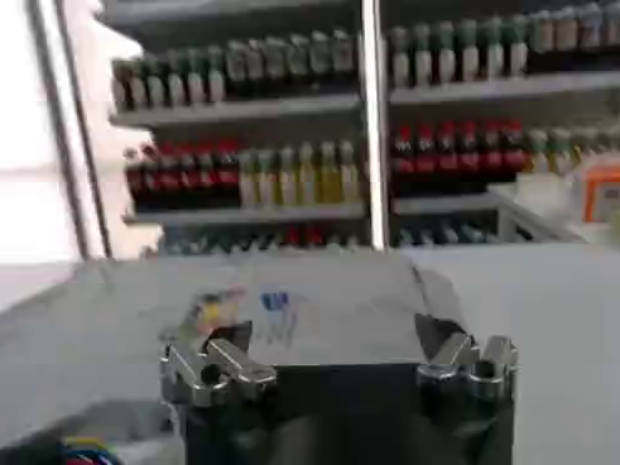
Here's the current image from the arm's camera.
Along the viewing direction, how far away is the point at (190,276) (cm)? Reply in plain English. The distance from the camera to the point at (190,276) is 47.1 centimetres.
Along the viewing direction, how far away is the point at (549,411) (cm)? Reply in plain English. The distance from the camera to the point at (549,411) is 26.4 centimetres.
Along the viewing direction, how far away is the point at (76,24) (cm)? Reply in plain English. The distance from the camera to the point at (76,24) is 142.1 centimetres.
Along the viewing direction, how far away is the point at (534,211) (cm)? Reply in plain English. The distance from the camera to the point at (534,211) is 75.0 centimetres.
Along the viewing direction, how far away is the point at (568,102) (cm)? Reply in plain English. The distance from the camera to the point at (568,102) is 123.9 centimetres.
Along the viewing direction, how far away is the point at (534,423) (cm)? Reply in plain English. The distance from the camera to the point at (534,423) is 25.6 centimetres.
